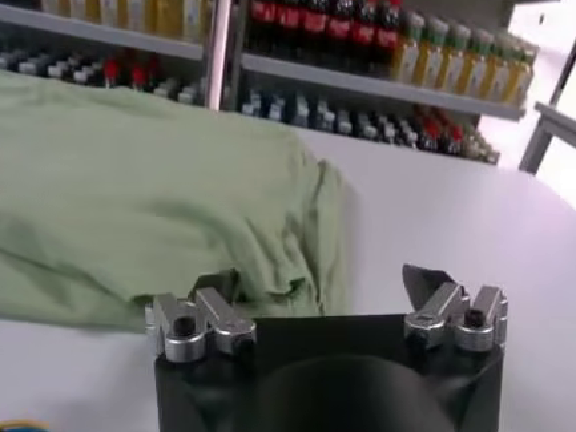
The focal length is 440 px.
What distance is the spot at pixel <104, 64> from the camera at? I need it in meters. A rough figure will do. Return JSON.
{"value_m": 1.35}
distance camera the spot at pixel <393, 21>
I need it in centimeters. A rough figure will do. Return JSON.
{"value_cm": 124}
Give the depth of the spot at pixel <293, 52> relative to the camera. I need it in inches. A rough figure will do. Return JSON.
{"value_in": 51}
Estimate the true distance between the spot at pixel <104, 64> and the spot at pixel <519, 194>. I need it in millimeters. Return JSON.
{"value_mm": 1266}
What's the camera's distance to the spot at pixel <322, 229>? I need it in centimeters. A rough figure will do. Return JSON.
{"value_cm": 30}
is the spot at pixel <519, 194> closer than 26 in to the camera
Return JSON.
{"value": true}
